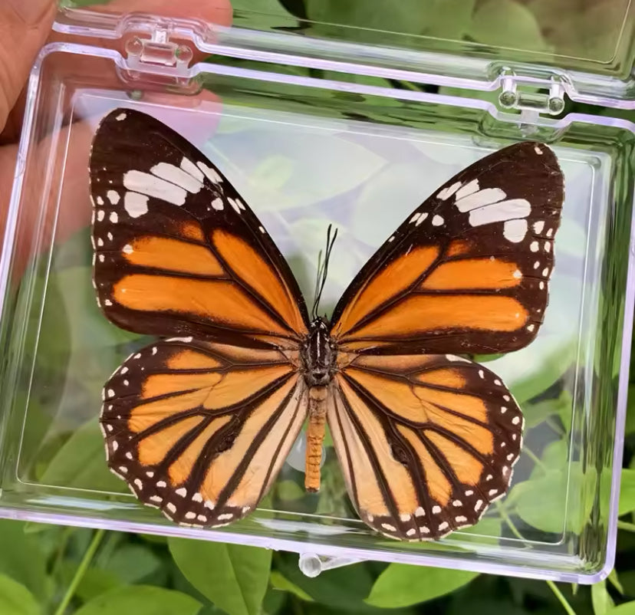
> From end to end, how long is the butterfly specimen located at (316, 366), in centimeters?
7.3 centimeters
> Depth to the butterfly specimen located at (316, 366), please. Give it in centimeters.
17.9 centimeters
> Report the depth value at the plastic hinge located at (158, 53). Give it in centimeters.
19.6 centimeters
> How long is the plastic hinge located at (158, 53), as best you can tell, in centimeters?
1.3 centimeters
